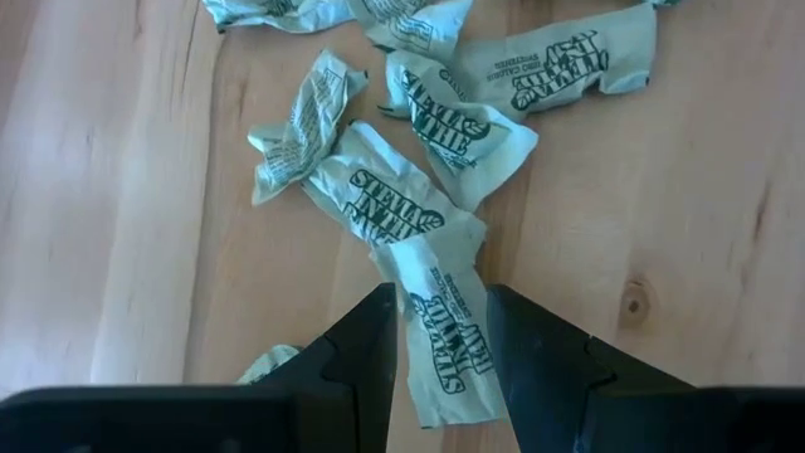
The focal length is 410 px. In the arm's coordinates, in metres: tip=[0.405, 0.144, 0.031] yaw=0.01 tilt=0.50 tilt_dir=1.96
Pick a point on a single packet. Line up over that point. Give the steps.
Single packet: pixel (440, 320)
Going straight down, the gripper lands at: (446, 299)
Offset right in the image ≈ -0.002 m
Offset up in the image ≈ -0.006 m
Image right, in the arm's axes = (cos(yaw), sin(yaw)) = (cos(0.01), sin(0.01)) = (1.000, 0.010)
Image up, in the arm's axes = (-sin(yaw), cos(yaw)) = (-0.010, 1.000)
Move = offset right × image right + offset up × image up = -0.002 × (1.000, 0.010) + (-0.006) × (-0.010, 1.000) = (-0.002, -0.006) m
Goal = tip + move = (0.405, 0.144) + (-0.002, -0.006) = (0.403, 0.138) m
Length of the move = √((-0.002)² + (-0.006)²) = 0.006 m
Lined up to begin with (within 0.02 m)? 0.006 < 0.02, so yes
